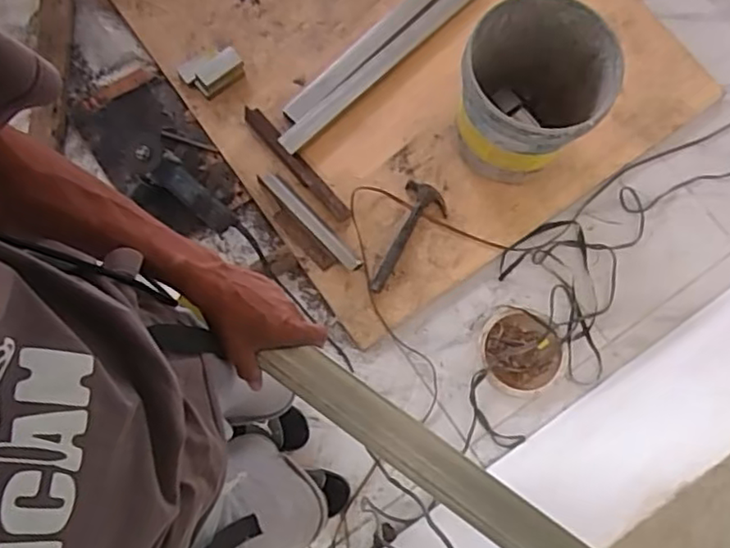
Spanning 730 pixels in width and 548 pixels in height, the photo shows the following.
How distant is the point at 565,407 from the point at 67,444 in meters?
1.178

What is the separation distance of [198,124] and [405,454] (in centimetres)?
112.7

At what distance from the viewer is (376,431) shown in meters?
0.623

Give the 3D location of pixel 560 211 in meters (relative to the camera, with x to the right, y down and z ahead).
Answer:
(0.452, -0.145, 1.482)

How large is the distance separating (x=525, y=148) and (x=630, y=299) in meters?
0.456

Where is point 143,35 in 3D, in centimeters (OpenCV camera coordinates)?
(-54.2, -58.5, 157.5)

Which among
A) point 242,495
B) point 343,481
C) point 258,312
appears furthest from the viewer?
point 343,481

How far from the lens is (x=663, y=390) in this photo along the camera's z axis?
1.254 m

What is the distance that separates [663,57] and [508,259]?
0.646 meters

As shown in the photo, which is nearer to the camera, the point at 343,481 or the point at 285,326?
the point at 285,326

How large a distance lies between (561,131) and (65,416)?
3.425 ft

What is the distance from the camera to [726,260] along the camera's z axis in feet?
4.803

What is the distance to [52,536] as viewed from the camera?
0.371 metres

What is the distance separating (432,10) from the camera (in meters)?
1.585

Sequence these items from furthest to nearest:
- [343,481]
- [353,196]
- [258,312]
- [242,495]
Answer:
[353,196], [343,481], [242,495], [258,312]

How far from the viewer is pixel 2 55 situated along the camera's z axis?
37.3cm

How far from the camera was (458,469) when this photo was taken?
2.016 ft

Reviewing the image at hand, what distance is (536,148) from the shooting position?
49.46 inches

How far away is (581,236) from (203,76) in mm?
962

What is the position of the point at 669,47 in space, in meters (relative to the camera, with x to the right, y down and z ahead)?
(0.750, -0.558, 1.580)

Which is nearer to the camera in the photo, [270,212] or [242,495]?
[242,495]

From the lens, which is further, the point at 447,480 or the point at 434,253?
the point at 434,253

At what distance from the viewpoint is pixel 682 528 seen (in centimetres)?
64.9
